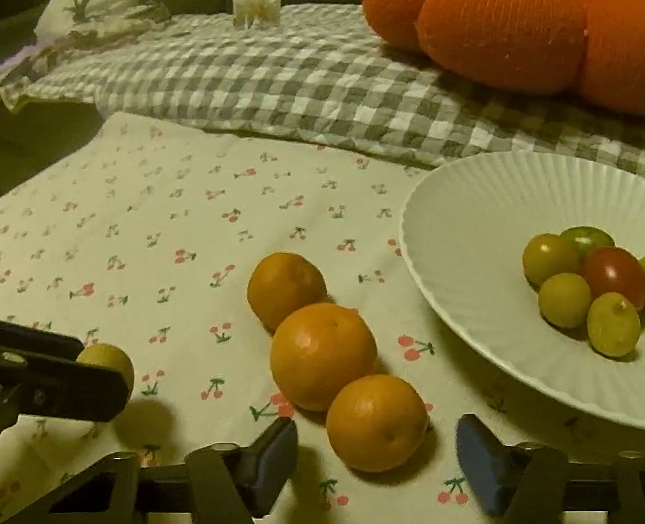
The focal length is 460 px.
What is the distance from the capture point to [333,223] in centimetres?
28.7

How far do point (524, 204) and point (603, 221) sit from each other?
0.176 feet

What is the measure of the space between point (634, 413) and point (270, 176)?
29.3cm

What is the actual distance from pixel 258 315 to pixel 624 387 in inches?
6.25

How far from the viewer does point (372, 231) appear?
278 mm

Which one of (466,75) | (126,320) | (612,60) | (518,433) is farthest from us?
(466,75)

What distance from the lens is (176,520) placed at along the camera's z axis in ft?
0.445

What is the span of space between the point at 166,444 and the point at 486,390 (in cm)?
13.2

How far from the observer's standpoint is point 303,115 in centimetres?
38.0

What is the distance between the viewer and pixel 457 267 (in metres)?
0.206

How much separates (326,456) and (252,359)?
5.8cm

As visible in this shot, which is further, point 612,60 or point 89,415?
point 612,60

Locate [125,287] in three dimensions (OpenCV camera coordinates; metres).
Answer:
(-0.115, 0.012, 0.255)

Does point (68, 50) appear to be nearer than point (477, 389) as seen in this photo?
No

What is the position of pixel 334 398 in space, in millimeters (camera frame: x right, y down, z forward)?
(4, 50, 166)

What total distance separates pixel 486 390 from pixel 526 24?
24.9 cm

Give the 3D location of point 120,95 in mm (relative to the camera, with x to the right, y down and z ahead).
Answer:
(-246, -204, 499)

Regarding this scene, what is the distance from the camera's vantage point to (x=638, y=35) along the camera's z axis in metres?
0.245

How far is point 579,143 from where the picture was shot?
29.5cm

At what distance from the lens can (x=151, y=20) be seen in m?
0.868

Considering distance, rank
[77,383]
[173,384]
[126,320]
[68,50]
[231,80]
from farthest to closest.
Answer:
[68,50]
[231,80]
[126,320]
[173,384]
[77,383]

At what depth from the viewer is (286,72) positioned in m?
0.405

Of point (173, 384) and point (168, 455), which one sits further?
point (173, 384)
